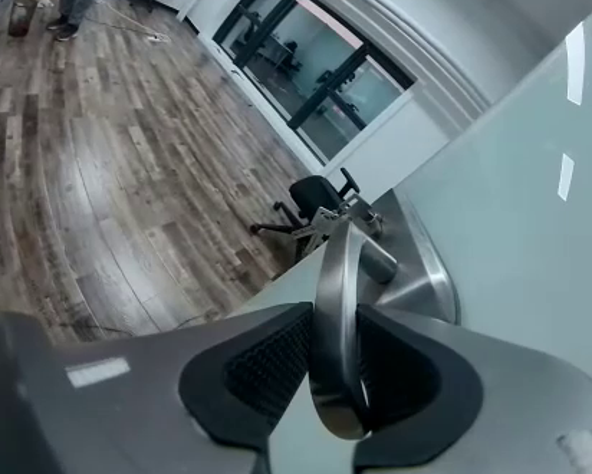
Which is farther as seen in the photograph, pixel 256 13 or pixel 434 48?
pixel 256 13

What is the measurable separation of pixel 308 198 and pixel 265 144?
4.150 ft

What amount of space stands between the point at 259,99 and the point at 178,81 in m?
1.136

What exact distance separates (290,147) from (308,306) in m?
2.846

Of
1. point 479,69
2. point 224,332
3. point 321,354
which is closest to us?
point 224,332

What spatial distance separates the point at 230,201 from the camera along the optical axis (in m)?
1.547

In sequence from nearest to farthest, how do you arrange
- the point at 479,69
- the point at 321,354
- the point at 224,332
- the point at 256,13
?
the point at 224,332 → the point at 321,354 → the point at 479,69 → the point at 256,13

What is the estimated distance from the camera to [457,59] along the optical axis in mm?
1406

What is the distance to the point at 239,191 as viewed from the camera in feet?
5.424

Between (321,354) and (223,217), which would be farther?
(223,217)

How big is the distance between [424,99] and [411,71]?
0.376 meters

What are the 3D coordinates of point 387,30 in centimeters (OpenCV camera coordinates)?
(93.5, -232.9, 163.6)

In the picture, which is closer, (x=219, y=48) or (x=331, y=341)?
(x=331, y=341)

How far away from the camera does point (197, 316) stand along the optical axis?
3.336ft

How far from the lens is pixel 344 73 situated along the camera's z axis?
226.2 cm

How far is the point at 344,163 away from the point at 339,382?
106.24 inches

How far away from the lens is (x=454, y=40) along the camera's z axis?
1.329 meters

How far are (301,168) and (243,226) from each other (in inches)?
53.21

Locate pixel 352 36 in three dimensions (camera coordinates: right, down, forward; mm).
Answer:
(624, -2580, 2019)

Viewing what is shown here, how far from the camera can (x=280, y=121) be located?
8.639ft

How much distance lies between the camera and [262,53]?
263.8 cm

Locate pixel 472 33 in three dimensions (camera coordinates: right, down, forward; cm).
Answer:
(180.3, -216.8, 120.0)

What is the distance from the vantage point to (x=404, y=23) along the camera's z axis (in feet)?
4.717
